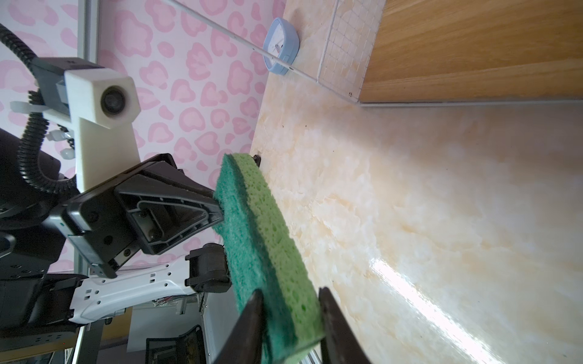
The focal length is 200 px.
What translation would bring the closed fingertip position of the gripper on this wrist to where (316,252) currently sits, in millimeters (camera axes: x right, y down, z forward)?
(45, 57, 241)

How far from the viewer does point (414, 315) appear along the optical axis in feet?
0.676

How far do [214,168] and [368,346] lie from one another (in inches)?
24.31

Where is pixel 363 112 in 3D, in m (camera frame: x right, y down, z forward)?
(0.105, -0.092, 0.286)

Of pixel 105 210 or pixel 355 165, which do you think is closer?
pixel 105 210

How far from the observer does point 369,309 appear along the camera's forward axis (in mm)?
248

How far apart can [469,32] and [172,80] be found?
623 mm

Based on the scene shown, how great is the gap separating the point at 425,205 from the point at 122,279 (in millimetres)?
511

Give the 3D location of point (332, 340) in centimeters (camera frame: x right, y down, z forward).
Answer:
(1.4, 4.7, 6.5)

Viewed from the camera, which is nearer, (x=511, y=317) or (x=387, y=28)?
(x=511, y=317)

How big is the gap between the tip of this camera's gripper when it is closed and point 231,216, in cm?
6.4

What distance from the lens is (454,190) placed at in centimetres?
19.0

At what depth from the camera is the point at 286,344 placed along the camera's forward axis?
0.072 m

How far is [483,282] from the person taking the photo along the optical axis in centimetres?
16.7

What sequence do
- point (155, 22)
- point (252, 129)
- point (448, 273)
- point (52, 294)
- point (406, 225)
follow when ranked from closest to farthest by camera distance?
point (448, 273) < point (406, 225) < point (52, 294) < point (155, 22) < point (252, 129)

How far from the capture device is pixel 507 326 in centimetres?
15.4

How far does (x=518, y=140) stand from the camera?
0.522ft

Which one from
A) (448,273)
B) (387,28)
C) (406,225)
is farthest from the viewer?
(387,28)

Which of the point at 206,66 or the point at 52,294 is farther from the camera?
the point at 206,66

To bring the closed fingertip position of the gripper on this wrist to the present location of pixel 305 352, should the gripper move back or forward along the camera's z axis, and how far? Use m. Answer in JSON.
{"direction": "back", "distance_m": 0.021}

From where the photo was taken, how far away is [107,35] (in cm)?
46.7

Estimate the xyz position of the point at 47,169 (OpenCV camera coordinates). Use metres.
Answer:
(-0.213, -0.011, 0.179)

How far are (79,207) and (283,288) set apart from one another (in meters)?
0.148

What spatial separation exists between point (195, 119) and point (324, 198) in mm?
486

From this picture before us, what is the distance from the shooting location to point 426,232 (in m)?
0.206

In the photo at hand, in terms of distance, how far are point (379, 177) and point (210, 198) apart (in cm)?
20.0

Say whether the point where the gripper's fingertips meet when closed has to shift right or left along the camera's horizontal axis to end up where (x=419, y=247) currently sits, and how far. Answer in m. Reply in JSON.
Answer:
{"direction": "right", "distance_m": 0.133}
